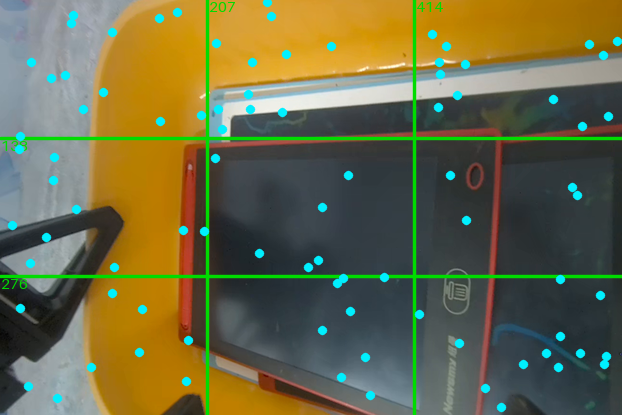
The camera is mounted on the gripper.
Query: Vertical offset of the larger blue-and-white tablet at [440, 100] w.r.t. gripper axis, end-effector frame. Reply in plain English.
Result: In the tool frame, the up-or-down offset from the tool line to the larger blue-and-white tablet at [440, 100] is 7.0 cm up.
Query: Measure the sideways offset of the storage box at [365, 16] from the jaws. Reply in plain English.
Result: Laterally, the storage box at [365, 16] lies away from the gripper tips by 0.2 cm right.
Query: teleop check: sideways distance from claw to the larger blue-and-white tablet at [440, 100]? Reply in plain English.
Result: The left/right displacement of the larger blue-and-white tablet at [440, 100] relative to the tool tip is 3.9 cm right.
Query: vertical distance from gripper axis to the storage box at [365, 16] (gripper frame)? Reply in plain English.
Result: Relative to where the jaws point in the wrist view, the storage box at [365, 16] is 10.3 cm up.
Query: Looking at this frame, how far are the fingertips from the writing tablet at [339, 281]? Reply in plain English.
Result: The writing tablet at [339, 281] sits 9.0 cm from the gripper's fingertips.
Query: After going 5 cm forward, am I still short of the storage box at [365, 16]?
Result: Yes
